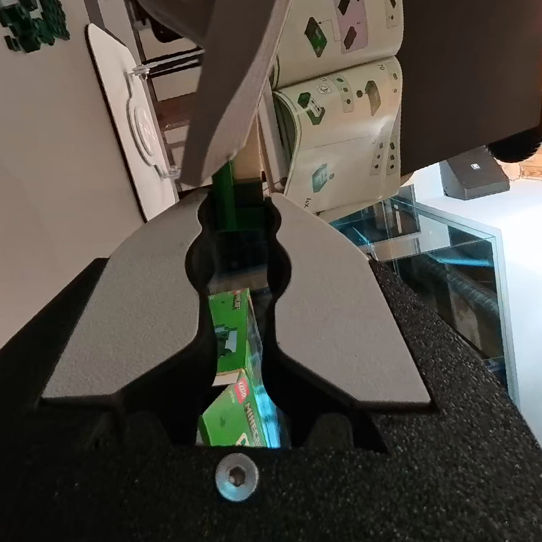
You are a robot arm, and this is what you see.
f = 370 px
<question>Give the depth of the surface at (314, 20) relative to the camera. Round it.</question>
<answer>Approximately 37 centimetres.</answer>
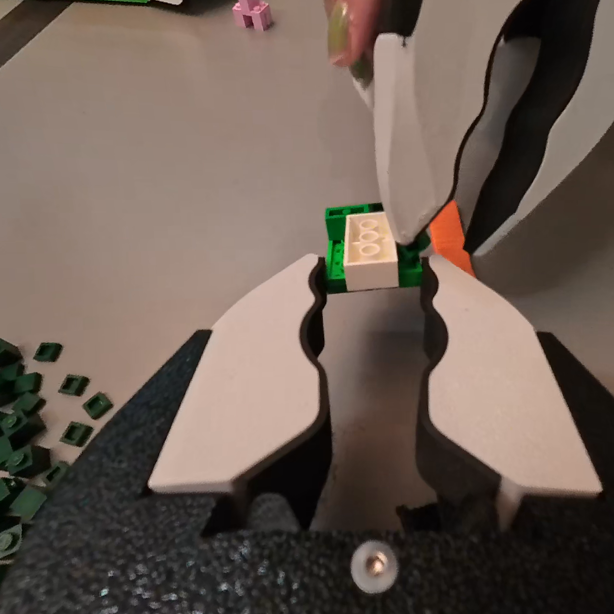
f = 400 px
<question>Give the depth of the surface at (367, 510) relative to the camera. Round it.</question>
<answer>Approximately 14 centimetres.</answer>
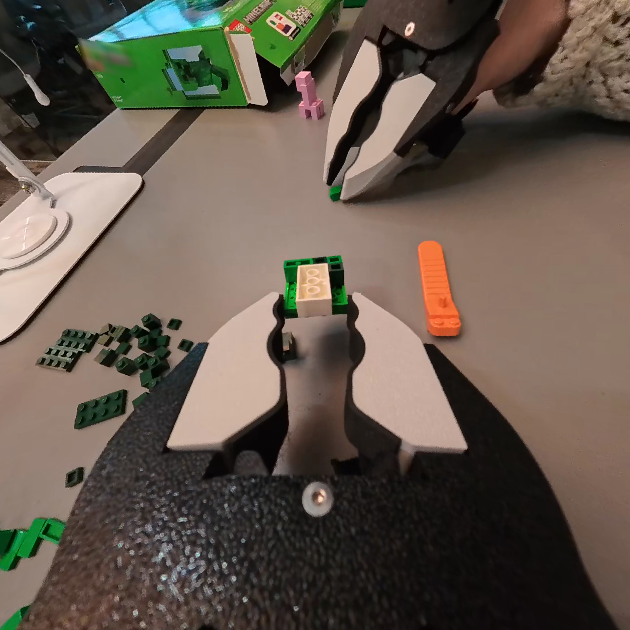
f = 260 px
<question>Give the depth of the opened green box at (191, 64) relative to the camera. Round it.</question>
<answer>Approximately 33 centimetres.</answer>
